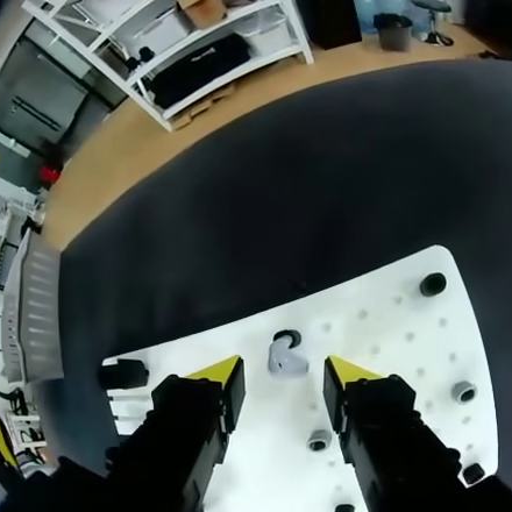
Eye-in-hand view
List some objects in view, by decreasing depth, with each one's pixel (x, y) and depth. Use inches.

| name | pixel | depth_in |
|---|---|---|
| white metal shelf | [255, 63] | 47.5 |
| black cylindrical cap | [433, 284] | 4.2 |
| gray cylindrical fitting | [463, 391] | 3.6 |

